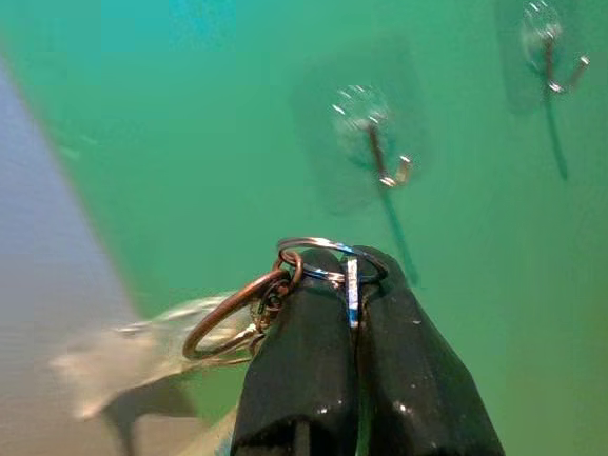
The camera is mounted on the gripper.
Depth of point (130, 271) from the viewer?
5.7 in
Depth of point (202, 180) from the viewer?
5.8 in
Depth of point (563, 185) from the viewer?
9.4 in
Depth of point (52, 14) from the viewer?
4.7 in
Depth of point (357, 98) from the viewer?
6.6 in
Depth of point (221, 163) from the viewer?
5.9 in
